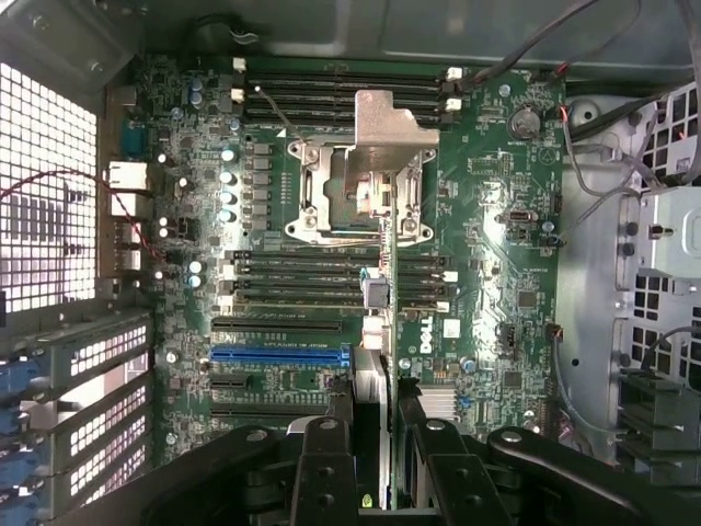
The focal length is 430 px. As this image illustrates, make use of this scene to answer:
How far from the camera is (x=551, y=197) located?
30.2 cm

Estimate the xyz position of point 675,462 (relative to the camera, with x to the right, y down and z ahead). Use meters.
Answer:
(0.179, 0.107, 0.235)

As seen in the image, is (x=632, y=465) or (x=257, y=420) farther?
(x=257, y=420)

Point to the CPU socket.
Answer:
(360,193)

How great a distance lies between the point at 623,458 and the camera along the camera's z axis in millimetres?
262

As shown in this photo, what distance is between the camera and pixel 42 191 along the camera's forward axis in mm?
213

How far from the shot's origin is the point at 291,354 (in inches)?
11.79

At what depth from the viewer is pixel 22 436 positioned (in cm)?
19.4

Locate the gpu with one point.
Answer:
[375, 377]

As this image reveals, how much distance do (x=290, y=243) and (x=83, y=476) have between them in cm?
17.7

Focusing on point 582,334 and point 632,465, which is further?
point 582,334

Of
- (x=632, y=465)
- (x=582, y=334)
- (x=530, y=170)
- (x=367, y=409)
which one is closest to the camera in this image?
(x=367, y=409)

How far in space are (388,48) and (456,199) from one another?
0.364 ft

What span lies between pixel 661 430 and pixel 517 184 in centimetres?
17.2

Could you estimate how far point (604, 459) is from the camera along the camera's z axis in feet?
1.032

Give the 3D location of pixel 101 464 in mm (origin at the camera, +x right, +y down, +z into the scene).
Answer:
(-138, 109, 237)

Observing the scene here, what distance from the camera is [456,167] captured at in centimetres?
30.2

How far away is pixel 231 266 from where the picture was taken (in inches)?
11.16

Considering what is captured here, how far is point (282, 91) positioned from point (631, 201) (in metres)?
0.268
